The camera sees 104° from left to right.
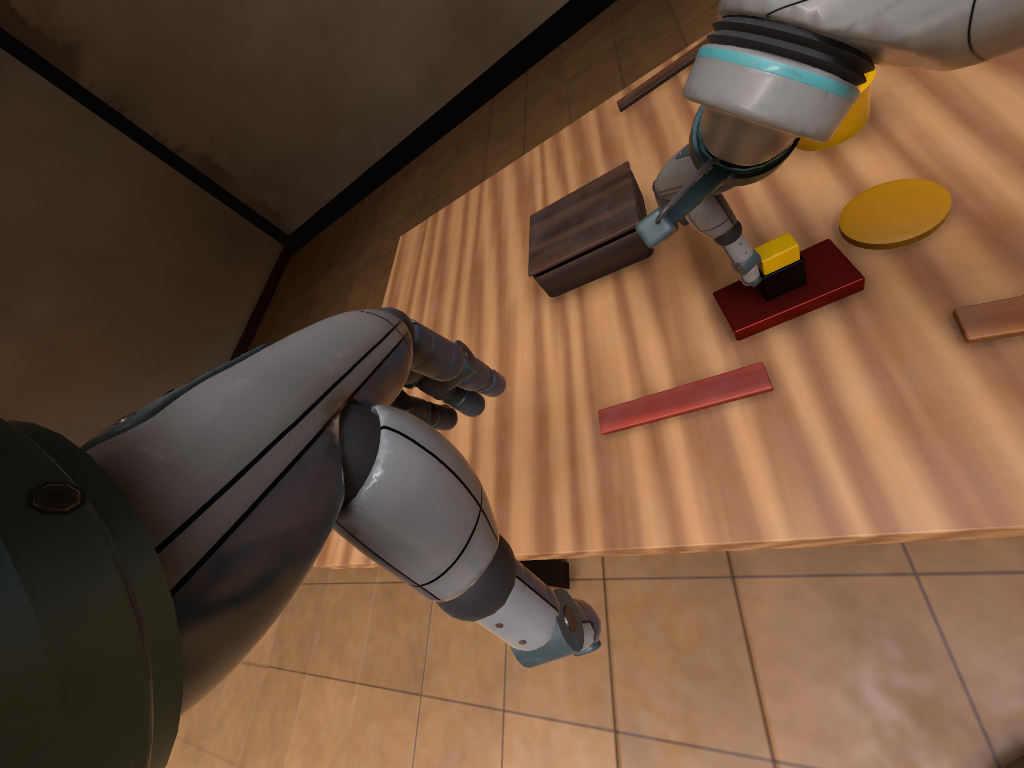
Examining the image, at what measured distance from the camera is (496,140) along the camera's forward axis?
276.7 cm

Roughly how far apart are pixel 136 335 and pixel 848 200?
177.84 inches

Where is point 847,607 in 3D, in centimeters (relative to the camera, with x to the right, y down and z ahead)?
(67.6, 45.0, 80.1)

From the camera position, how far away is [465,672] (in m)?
1.201

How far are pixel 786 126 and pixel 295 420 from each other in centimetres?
23.4

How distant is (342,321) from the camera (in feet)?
0.337

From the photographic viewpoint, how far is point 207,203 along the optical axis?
13.325 feet

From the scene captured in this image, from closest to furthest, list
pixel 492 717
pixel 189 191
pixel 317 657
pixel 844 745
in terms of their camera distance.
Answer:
1. pixel 844 745
2. pixel 492 717
3. pixel 317 657
4. pixel 189 191

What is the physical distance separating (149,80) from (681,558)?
572.0cm

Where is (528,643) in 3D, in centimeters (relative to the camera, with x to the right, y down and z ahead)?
(0.4, 7.0, 10.7)

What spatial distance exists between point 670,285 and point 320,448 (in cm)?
49.5

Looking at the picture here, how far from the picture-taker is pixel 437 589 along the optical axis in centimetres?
8.9

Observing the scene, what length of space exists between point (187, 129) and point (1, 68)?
120.7 cm

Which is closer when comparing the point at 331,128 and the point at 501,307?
the point at 501,307

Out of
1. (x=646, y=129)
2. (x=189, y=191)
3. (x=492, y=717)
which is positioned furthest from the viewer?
(x=189, y=191)

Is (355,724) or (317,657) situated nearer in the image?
(355,724)

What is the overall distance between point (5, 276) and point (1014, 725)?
197.75 inches

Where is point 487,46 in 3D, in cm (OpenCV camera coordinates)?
(-21.0, -289.3, 340.7)

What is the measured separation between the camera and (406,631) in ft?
4.562

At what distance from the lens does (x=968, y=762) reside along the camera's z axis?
25.41 inches

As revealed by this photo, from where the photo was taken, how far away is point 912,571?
772 mm

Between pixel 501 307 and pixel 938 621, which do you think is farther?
pixel 938 621

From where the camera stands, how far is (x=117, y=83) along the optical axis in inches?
147.62
